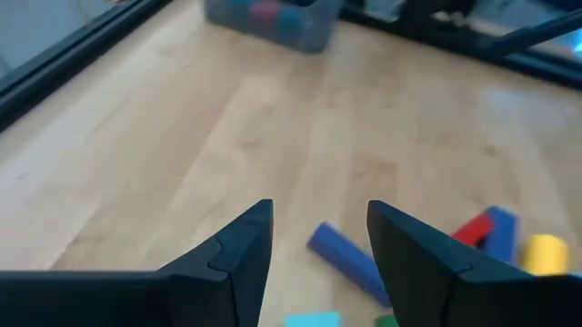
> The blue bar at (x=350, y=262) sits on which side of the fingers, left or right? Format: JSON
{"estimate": "right"}
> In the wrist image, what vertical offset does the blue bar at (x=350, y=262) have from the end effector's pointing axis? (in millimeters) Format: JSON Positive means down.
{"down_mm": 83}
